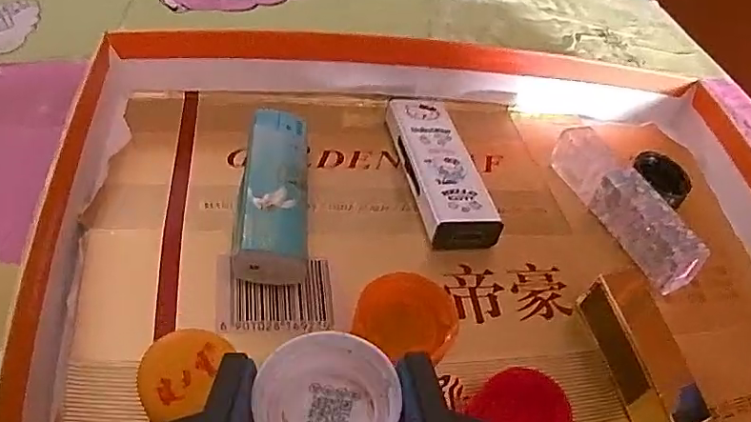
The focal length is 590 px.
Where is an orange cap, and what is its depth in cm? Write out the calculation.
Location: (407, 313)
Edges: (355, 303), (457, 332)
Size in pixels = √((457 - 355)² + (332 - 303)²) = 106 px
Actual size ≈ 3.1 cm
Distance = focal length × actual size / size in pixels = 590 × 3.1 / 106 = 17.3 cm
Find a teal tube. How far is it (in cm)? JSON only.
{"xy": [275, 197], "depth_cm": 19.0}
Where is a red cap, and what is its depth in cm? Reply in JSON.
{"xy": [526, 411], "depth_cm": 15.3}
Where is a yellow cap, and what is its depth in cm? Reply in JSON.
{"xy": [183, 378], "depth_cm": 14.5}
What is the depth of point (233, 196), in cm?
20.7
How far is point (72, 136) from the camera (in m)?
0.185
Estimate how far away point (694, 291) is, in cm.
20.4
